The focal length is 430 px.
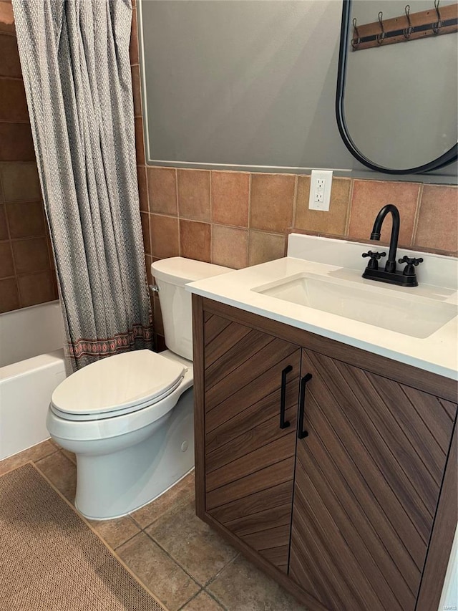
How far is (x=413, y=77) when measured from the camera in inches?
45.7

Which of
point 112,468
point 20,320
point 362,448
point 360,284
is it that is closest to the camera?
point 362,448

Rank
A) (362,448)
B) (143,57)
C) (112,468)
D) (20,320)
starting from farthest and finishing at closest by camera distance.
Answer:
(20,320) > (143,57) > (112,468) > (362,448)

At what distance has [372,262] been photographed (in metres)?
1.28

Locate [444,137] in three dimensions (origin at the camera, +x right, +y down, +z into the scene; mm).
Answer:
(570, -444, 1142)

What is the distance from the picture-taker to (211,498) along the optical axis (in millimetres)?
1385

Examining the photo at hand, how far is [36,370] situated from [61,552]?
74 cm

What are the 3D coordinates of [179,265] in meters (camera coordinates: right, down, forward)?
(-0.21, -0.17, 1.78)

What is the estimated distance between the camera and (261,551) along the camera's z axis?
1.26m

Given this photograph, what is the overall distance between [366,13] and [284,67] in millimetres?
289

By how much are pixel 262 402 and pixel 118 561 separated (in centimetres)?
78

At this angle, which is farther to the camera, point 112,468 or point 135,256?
point 135,256

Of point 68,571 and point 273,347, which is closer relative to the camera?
point 273,347

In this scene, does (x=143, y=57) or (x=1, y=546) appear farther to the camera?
(x=143, y=57)

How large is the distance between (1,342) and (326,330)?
1995 millimetres

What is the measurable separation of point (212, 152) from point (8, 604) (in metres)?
1.63

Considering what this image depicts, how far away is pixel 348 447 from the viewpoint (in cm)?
96

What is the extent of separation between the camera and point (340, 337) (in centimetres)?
90

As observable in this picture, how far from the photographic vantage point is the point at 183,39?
165 centimetres

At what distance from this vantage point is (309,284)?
1.36 m

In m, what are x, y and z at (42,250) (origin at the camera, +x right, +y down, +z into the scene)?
(-1.06, -0.31, 2.44)

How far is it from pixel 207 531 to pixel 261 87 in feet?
5.06

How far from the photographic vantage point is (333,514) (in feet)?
3.40
